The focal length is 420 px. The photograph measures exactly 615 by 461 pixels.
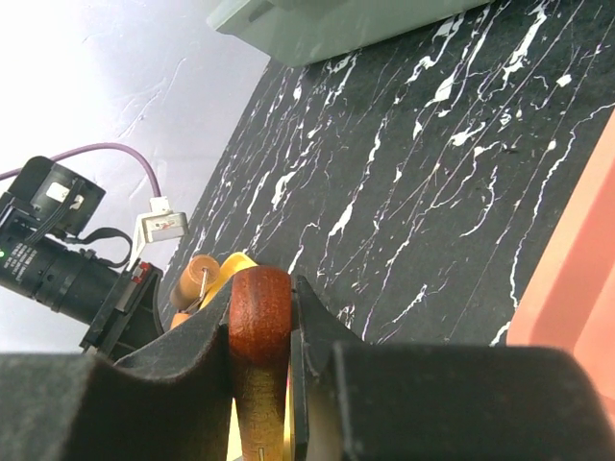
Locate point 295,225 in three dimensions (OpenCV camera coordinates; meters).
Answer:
(-0.011, -0.005, 0.360)

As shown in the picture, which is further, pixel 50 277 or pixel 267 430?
pixel 50 277

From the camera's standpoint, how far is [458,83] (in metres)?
0.265

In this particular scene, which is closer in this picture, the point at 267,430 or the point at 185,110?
the point at 267,430

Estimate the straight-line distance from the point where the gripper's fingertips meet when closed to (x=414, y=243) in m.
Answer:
0.118

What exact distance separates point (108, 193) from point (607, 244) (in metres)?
0.638

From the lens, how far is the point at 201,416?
6.0cm

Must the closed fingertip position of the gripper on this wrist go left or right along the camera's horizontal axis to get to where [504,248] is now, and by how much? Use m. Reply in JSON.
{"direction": "right", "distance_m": 0.104}

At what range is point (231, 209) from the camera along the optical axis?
0.506 m

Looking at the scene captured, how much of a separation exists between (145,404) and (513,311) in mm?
169

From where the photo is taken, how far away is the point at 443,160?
248mm

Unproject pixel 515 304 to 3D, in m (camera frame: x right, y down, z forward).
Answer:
(0.087, 0.031, 0.178)

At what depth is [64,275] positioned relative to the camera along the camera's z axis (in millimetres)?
361

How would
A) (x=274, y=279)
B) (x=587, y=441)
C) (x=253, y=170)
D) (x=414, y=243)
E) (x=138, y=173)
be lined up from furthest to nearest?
(x=138, y=173) > (x=253, y=170) > (x=414, y=243) > (x=274, y=279) > (x=587, y=441)

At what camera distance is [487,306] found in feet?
0.615

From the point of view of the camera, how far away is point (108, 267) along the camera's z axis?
387mm

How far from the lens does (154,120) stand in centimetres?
63.8

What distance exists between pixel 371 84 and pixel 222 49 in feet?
1.300

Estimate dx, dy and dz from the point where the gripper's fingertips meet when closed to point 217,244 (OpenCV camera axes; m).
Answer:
(-0.093, -0.003, 0.346)

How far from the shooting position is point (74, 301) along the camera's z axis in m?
0.365

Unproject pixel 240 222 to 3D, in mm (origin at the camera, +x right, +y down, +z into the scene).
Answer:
(-75, -9, 463)

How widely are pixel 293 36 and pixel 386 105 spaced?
147 mm

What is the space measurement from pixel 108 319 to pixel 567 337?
353mm

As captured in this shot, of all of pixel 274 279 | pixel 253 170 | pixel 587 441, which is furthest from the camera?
pixel 253 170

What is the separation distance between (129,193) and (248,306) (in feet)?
2.014

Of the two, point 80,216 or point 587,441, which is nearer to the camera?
point 587,441

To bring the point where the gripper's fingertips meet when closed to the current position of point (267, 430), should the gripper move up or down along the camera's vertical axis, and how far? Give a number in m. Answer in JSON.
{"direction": "down", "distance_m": 0.034}
